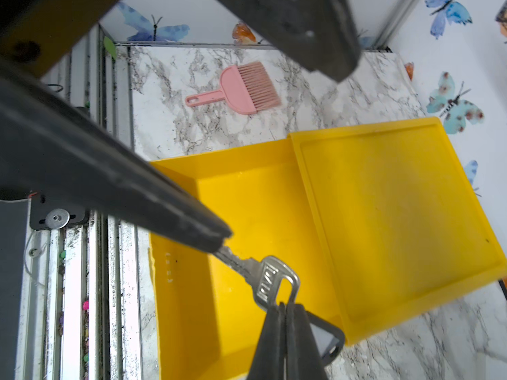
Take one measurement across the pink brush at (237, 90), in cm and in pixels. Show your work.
Physical span ≈ 18.8 cm
Edges: (190, 106), (270, 80)
Span in pixels = √((270 − 190)² + (106 − 80)²) = 84 px
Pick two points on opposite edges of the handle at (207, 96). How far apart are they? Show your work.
Physical span ≈ 8.0 cm
Edges: (185, 102), (223, 93)
Span in pixels = √((223 − 185)² + (102 − 93)²) = 39 px
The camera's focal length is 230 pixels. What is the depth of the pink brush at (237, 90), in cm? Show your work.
Distance from the camera = focal length × physical span ÷ span in pixels = 230 × 18.8 ÷ 84 = 51.5 cm
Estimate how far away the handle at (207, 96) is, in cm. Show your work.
Distance from the camera = focal length × physical span ÷ span in pixels = 230 × 8.0 ÷ 39 = 47.2 cm
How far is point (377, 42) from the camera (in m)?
0.68
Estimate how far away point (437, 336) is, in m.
0.43
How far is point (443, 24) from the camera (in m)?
0.54
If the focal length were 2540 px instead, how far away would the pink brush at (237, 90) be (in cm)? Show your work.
Distance from the camera = focal length × physical span ÷ span in pixels = 2540 × 18.8 ÷ 84 = 568.5 cm
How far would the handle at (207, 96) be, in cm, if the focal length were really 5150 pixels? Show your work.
Distance from the camera = focal length × physical span ÷ span in pixels = 5150 × 8.0 ÷ 39 = 1056.4 cm
